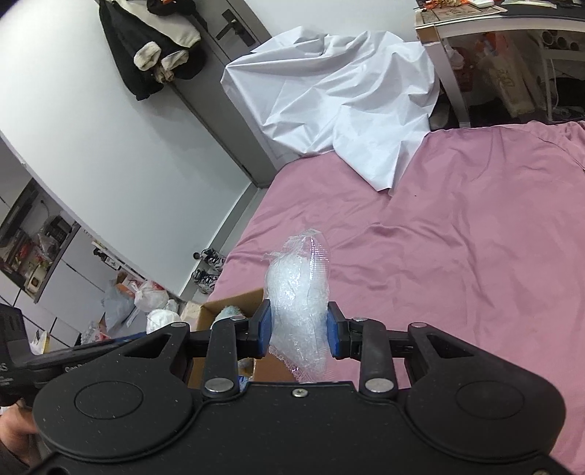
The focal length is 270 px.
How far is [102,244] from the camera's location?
4.540 feet

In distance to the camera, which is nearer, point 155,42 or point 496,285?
point 496,285

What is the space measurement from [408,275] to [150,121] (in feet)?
5.20

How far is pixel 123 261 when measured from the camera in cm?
141.5

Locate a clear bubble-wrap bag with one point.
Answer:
[298, 292]

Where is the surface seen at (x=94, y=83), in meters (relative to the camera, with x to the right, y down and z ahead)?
(-1.133, -0.870, 0.987)

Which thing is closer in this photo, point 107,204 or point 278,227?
point 278,227

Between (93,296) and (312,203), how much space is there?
8.241 ft

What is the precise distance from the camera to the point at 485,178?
375mm

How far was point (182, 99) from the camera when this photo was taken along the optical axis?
144.7 centimetres

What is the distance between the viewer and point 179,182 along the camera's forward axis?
1.50 m

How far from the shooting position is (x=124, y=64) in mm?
962

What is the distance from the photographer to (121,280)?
5.557 ft

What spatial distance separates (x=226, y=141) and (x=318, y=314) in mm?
1746

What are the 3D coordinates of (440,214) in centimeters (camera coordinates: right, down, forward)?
(22.6, -4.3, 39.7)

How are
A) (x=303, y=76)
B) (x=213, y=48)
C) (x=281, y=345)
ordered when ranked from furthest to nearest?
(x=213, y=48), (x=303, y=76), (x=281, y=345)

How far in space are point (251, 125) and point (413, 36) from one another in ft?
2.19

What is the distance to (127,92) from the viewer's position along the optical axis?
1165 millimetres
